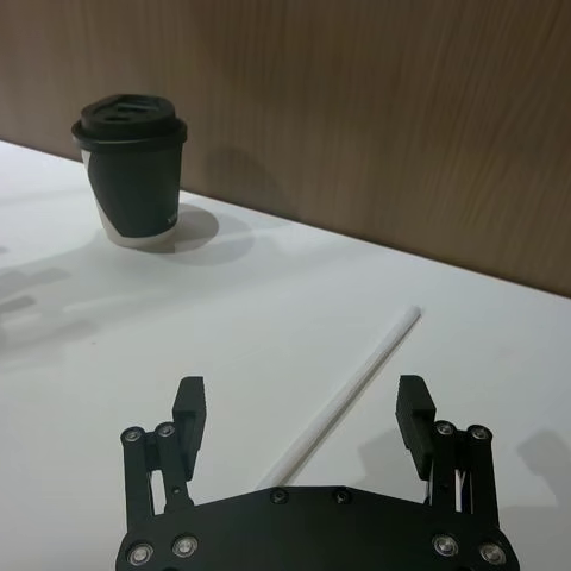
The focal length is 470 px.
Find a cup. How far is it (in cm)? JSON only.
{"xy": [131, 137], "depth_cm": 33.8}
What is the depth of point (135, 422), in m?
0.261
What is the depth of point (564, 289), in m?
0.382
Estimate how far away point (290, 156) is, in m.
0.429
